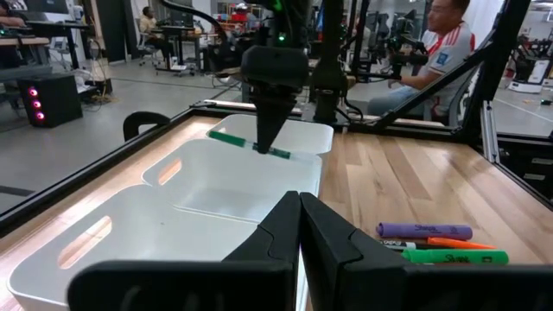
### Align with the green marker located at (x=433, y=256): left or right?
right

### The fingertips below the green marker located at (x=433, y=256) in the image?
no

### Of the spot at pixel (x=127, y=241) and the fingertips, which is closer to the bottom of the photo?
the spot at pixel (x=127, y=241)

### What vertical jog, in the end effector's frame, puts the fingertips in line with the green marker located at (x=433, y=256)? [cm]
15.6 cm down

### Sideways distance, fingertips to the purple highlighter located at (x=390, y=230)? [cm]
13.2 cm to the right

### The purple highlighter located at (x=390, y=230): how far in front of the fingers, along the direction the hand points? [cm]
around 20.4 cm

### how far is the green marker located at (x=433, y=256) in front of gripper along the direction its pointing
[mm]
around 160 mm

